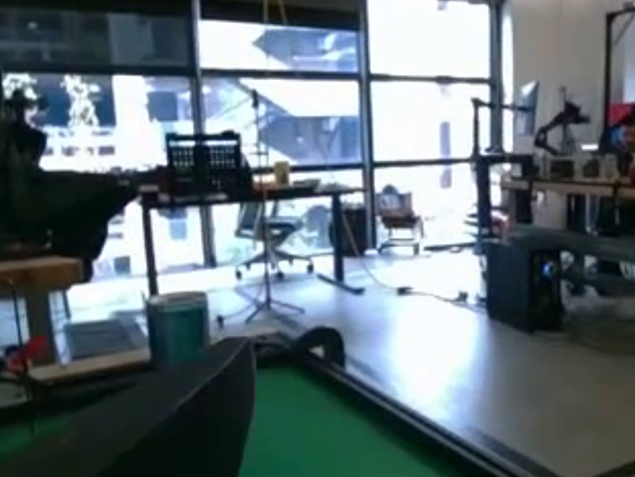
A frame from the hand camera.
the spot at (x=259, y=7) vs the spot at (x=178, y=374) nearer:
The spot at (x=178, y=374).
depth to the spot at (x=430, y=54):
16.7 ft.
the spot at (x=318, y=347) depth (from camera):
2.8 ft.
additional distance the spot at (x=524, y=137) beyond the spot at (x=361, y=329):
3.8 ft.
Distance (the spot at (x=408, y=25), the spot at (x=178, y=374)):
17.2 ft.
measured depth of the spot at (x=408, y=25):
16.5 ft.
